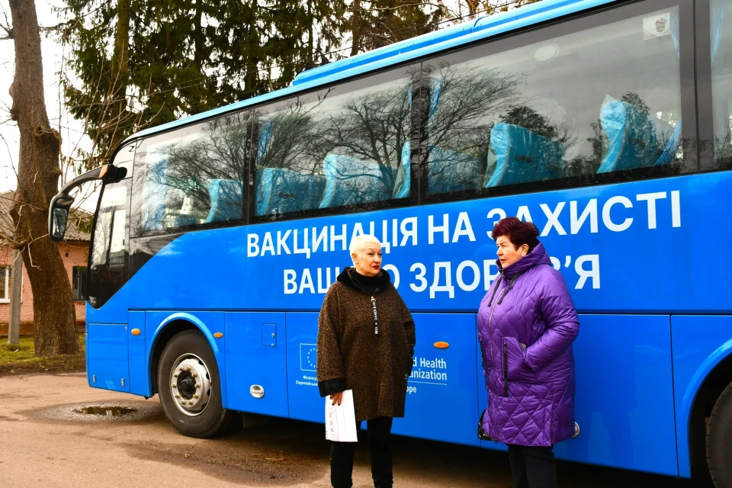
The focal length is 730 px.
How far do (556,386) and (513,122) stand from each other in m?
1.88

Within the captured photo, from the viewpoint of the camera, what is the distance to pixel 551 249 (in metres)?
4.54

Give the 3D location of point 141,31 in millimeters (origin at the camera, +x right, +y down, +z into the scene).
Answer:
(-5260, -4974, 17062)

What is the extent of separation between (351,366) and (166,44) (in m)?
14.6

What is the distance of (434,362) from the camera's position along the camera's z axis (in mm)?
5168

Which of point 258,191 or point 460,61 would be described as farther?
point 258,191

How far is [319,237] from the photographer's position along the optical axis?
19.3ft

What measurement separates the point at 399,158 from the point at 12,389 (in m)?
8.62

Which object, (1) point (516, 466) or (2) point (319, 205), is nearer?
(1) point (516, 466)

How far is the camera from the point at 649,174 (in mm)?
4164

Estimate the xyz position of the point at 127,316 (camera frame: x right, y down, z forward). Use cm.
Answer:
(-251, 77, 766)

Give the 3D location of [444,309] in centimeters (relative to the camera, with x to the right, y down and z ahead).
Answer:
(55, 46, 510)

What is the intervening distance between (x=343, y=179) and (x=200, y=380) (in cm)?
267

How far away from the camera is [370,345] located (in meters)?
4.27

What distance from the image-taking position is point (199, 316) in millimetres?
6926

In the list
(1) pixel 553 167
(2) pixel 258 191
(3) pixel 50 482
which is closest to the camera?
(1) pixel 553 167

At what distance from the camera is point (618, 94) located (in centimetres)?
439

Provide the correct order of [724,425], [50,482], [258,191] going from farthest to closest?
[258,191] → [50,482] → [724,425]

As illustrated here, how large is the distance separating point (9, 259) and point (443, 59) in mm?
26438

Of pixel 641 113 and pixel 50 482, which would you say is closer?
pixel 641 113

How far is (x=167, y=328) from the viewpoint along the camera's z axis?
24.2ft

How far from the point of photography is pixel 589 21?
4.57 m

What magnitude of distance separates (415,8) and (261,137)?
11202 mm
